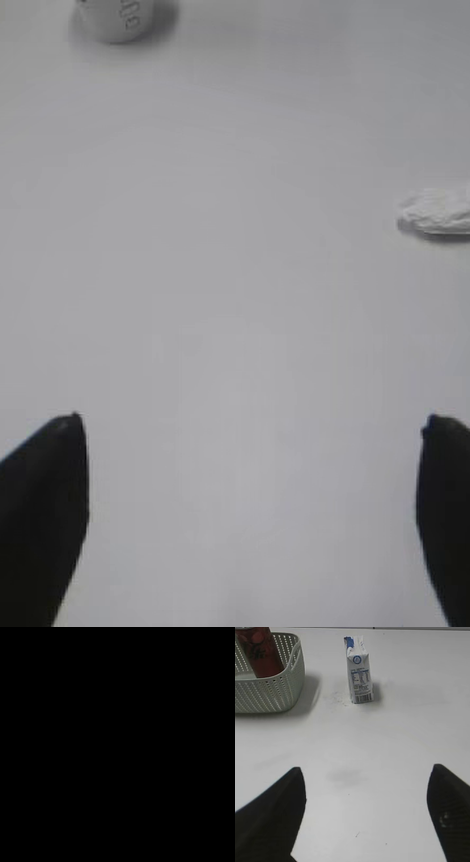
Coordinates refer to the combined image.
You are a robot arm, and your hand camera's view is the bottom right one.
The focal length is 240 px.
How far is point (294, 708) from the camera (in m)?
0.47
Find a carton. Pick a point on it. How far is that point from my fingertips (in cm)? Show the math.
Where the fingertips would meet: at (367, 785), depth ~ 12.1 cm
Carton: at (359, 669), depth ~ 41.3 cm
Forward = object depth - fingertip depth = 41.3 - 12.1 = 29.2 cm
Right of the fingertips ~ -1.7 cm
Down from the fingertips ~ -13.8 cm
Straight-line distance = sqrt(forward**2 + right**2 + down**2) = sqrt(29.2**2 + (-1.7)**2 + (-13.8)**2) = 32.3 cm
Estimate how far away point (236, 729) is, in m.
0.45
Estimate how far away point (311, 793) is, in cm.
35.4
